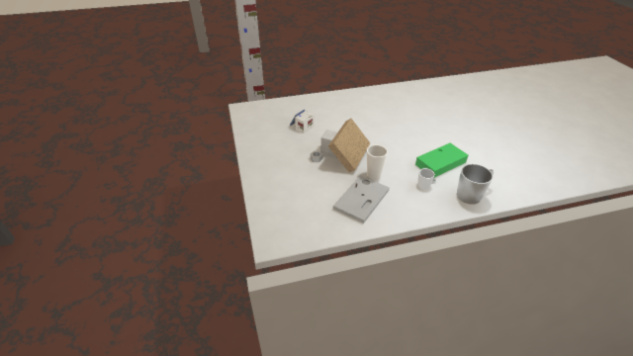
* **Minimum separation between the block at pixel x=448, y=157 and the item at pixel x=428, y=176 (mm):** 24 millimeters
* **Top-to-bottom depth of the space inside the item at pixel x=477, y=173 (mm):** 85 millimeters
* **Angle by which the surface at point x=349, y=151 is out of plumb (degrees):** 42 deg
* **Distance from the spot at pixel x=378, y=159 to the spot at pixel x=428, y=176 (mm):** 185 millimeters
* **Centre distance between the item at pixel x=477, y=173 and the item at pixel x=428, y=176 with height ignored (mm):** 140 millimeters
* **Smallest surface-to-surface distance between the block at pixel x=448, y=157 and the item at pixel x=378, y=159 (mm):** 132 millimeters
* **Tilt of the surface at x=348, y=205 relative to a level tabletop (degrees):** 0 deg
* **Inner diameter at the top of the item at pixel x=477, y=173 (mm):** 86 millimeters
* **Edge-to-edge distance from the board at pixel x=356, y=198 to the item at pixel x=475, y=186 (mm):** 208 millimeters
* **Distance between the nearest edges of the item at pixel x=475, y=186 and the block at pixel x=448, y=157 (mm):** 78 millimeters
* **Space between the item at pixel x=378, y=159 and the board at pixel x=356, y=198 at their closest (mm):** 14 millimeters
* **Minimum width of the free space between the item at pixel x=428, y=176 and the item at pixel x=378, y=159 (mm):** 112 millimeters
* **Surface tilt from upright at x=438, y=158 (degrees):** 90 deg
